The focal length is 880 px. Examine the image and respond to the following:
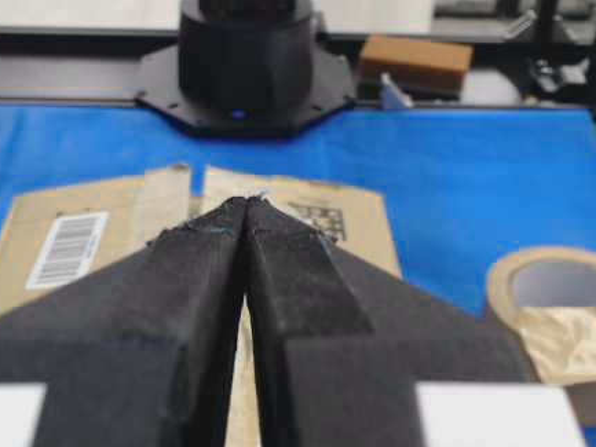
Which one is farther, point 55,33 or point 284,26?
point 55,33

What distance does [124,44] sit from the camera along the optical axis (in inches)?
35.31

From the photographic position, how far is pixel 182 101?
765 mm

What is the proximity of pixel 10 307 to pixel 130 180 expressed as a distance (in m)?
0.110

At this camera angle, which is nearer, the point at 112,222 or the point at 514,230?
the point at 112,222

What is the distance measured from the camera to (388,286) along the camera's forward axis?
9.6cm

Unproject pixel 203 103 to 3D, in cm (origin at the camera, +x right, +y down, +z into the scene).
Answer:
(-8.4, -10.6, 76.4)

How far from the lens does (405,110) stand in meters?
0.787

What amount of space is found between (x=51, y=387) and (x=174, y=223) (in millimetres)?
375

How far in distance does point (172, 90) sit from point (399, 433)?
2.423 feet

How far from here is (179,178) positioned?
0.473 meters

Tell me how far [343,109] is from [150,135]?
0.573ft

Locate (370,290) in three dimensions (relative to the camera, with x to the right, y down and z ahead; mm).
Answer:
(8, 7, 93)

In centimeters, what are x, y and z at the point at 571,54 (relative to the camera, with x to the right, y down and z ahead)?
(28.4, -17.7, 92.4)

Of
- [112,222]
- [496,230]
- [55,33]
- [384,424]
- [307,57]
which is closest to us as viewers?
[384,424]

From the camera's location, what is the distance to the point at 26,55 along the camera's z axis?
0.885 meters

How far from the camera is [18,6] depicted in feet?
8.770

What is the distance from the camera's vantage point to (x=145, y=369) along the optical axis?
0.070m

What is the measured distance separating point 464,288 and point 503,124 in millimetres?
233

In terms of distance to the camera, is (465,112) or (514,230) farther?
(465,112)

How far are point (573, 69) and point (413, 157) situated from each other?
25.7 centimetres

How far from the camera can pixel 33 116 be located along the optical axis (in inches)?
29.68

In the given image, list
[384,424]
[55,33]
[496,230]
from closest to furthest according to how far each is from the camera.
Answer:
1. [384,424]
2. [496,230]
3. [55,33]
